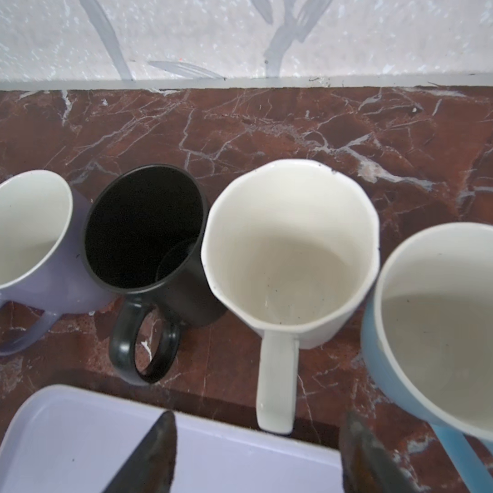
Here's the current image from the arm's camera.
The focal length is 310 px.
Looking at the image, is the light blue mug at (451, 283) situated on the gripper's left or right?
Right, that's it.
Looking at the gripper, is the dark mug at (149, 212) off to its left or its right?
Left.
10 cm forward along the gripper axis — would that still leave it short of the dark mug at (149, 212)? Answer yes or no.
yes
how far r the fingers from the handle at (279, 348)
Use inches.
1.7 in in a straight line.
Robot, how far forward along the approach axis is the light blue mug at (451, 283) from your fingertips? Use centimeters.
7.8 cm forward.
